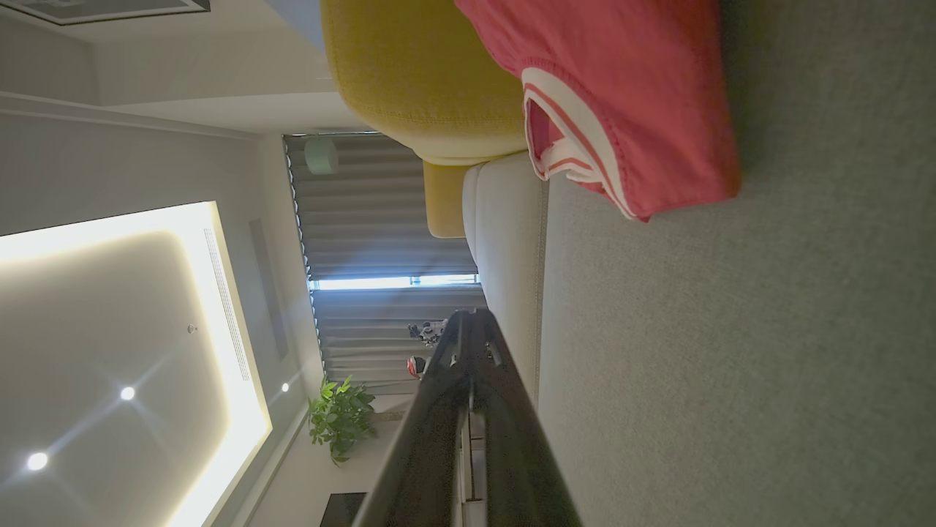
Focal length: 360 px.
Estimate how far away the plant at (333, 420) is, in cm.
364.6
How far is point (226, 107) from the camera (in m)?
1.989
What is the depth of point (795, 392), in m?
0.124
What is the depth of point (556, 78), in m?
0.178
